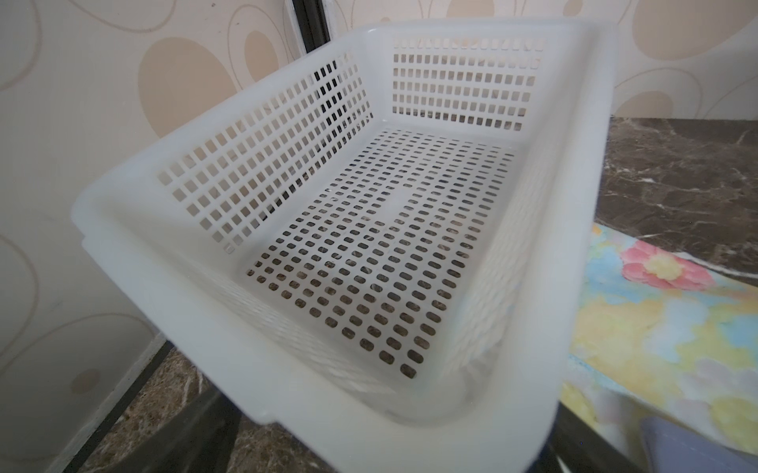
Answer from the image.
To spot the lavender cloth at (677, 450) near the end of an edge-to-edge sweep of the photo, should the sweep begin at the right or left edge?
left
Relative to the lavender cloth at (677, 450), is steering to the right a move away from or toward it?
toward
